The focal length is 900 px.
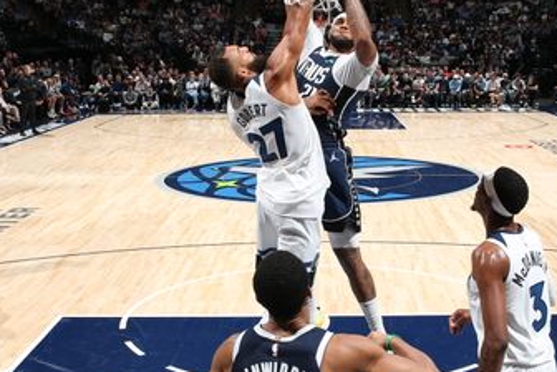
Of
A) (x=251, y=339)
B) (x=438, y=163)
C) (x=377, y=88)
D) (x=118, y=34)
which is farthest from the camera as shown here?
(x=118, y=34)

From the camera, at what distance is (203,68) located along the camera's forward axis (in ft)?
102

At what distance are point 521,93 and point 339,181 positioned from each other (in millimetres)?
23891

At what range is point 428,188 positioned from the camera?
1424cm

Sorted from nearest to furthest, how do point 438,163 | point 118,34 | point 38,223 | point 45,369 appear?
point 45,369 < point 38,223 < point 438,163 < point 118,34

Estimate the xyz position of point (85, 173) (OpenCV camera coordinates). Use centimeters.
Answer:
(-346, -21, 1629)

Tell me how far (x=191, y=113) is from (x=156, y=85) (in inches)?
88.8

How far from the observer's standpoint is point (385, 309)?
26.5 ft

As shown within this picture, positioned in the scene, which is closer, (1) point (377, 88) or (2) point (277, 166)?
(2) point (277, 166)

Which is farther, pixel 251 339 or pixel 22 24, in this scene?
pixel 22 24

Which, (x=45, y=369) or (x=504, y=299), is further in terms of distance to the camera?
(x=45, y=369)

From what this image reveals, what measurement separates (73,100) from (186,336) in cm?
2141

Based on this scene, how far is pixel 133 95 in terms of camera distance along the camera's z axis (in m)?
28.5

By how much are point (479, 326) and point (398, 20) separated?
32.0 metres

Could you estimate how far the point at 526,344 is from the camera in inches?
152

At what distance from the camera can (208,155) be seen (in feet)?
60.0

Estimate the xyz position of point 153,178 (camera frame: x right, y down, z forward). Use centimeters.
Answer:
(-216, -12, 1565)

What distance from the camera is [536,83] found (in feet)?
102

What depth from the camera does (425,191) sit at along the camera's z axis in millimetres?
13961

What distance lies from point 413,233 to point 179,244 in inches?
115

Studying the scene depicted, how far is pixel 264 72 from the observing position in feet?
17.1

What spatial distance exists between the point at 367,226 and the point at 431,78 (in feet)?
60.7

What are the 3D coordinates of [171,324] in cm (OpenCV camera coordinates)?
(-93, 121, 783)
